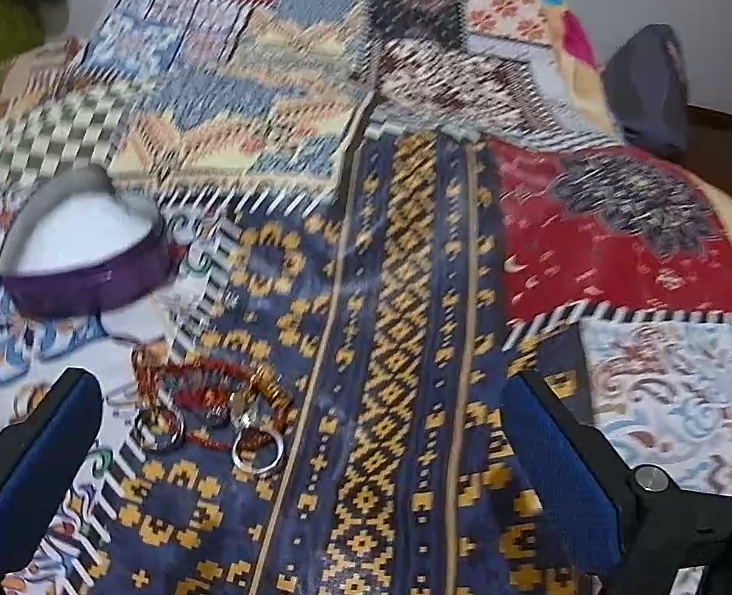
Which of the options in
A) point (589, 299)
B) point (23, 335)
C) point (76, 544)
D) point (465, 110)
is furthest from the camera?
point (465, 110)

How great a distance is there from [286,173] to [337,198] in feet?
0.111

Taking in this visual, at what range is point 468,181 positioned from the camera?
0.270 m

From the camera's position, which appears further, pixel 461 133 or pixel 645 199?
pixel 461 133

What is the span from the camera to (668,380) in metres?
0.151

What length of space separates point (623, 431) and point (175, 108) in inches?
13.17

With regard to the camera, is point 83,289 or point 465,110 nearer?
point 83,289

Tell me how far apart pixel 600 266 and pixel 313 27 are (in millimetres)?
538

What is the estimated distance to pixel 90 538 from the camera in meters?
0.147

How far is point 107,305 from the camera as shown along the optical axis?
22.8 cm

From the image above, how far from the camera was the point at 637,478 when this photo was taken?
0.076 metres

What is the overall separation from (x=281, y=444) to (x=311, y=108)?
0.233m

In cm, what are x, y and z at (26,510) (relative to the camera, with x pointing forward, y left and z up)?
(6.5, 5.9, -4.1)

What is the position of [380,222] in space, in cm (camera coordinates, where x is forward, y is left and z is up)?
(26.3, -0.8, 4.1)

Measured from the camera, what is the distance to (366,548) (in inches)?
6.44

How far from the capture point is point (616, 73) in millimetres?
1209

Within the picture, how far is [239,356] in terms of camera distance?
21.9 centimetres

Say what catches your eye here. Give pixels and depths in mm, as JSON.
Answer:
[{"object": "grey bag", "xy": [652, 89], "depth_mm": 1116}]
